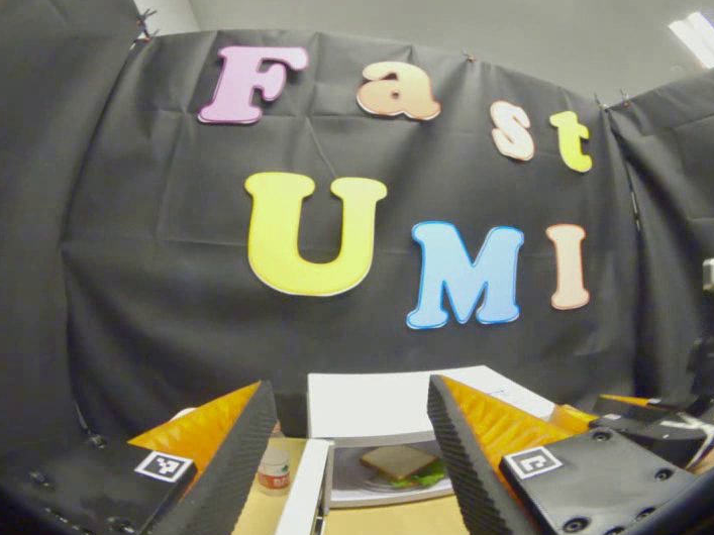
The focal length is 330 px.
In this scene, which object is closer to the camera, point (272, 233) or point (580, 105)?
point (272, 233)

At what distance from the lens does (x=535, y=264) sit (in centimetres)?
89.9

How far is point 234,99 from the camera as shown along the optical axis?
75.2 cm

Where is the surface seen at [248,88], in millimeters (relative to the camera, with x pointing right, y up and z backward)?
(-314, 582, -761)

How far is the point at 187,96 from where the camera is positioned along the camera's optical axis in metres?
0.711

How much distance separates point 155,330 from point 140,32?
116.0 centimetres

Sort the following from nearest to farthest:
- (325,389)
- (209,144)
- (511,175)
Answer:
1. (325,389)
2. (209,144)
3. (511,175)

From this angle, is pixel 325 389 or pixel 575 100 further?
pixel 575 100

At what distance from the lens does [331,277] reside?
0.780 metres

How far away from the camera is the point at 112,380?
0.623 m

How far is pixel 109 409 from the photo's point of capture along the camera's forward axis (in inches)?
24.30

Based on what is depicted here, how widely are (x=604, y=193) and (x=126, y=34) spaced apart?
1888mm

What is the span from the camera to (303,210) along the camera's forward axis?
0.782m

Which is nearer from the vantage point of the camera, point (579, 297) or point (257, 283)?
point (257, 283)

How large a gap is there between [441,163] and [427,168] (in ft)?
0.154

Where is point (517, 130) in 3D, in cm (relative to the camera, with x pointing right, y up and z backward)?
(53.9, 50.0, -88.3)

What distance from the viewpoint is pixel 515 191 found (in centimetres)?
88.1

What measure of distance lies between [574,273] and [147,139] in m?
1.397

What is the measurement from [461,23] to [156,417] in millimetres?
2970

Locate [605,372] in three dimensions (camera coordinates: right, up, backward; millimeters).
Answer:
(952, -492, -906)

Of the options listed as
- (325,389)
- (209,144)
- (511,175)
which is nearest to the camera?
(325,389)

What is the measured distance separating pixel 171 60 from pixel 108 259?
733 millimetres

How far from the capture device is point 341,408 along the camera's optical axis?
510 millimetres
